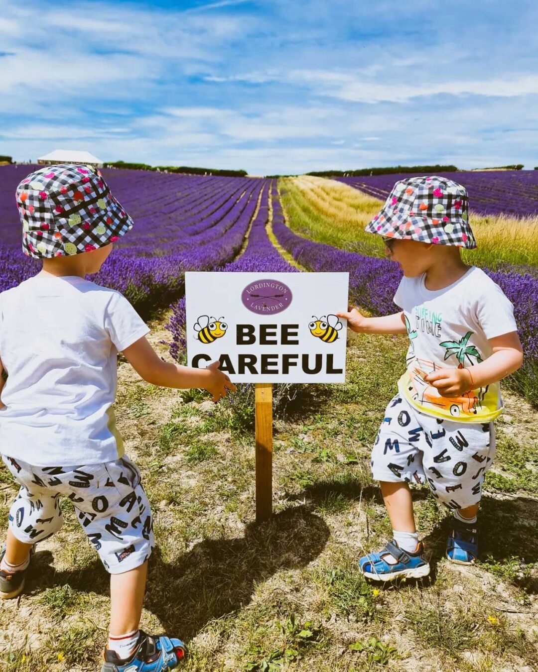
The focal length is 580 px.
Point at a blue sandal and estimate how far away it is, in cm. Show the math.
Position in the image: (398, 569)
Edge pixels: (359, 566), (428, 562)
Apparent size = √((428 − 359)² + (566 − 562)²) = 69 px
Physical size ≈ 16.7 cm
Depth = focal length × physical size ÷ apparent size = 580 × 16.7 ÷ 69 = 140.4 cm
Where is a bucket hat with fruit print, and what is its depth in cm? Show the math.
Position in the image: (68, 211)
Edge pixels: (19, 207), (132, 220)
Apparent size = √((132 − 19)² + (220 − 207)²) = 114 px
Physical size ≈ 21.3 cm
Depth = focal length × physical size ÷ apparent size = 580 × 21.3 ÷ 114 = 108.4 cm
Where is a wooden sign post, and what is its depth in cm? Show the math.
Position in the image: (267, 341)
Edge pixels: (263, 273), (270, 516)
Apparent size = √((270 − 263)² + (516 − 273)²) = 243 px
Physical size ≈ 62.9 cm
Depth = focal length × physical size ÷ apparent size = 580 × 62.9 ÷ 243 = 150.1 cm
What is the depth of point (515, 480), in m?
1.841
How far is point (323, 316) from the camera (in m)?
1.510
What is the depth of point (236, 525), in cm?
164.2
